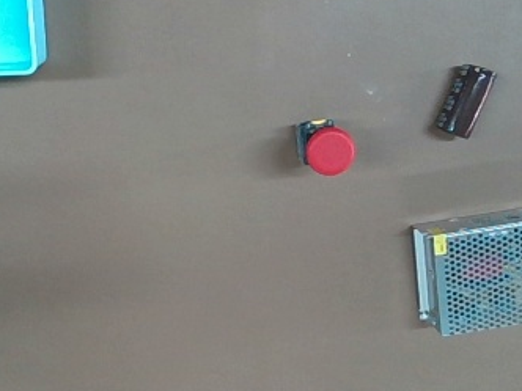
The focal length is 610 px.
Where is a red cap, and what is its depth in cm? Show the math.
Location: (330, 153)
Edge pixels: (305, 150), (354, 150)
Size in pixels = 354 - 305 = 49 px
Actual size: about 3.9 cm
Distance from the camera = focal length * actual size / size in pixels = 610 * 3.9 / 49 = 48.6 cm
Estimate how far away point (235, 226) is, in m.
0.574
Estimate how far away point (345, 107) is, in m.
0.551
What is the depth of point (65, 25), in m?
0.537
